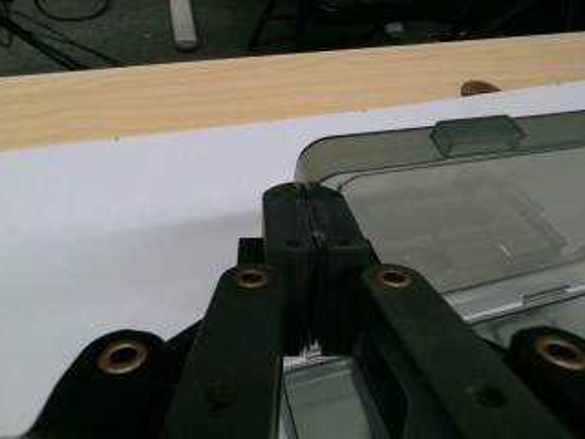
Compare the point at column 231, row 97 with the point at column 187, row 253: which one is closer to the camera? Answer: the point at column 187, row 253
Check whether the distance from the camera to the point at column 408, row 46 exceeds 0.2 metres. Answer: yes
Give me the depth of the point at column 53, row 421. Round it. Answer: 0.05 metres
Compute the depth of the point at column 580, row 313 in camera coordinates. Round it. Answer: 0.24 metres
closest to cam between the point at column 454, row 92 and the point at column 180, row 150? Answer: the point at column 180, row 150
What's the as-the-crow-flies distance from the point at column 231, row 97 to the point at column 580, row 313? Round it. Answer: 0.30 metres
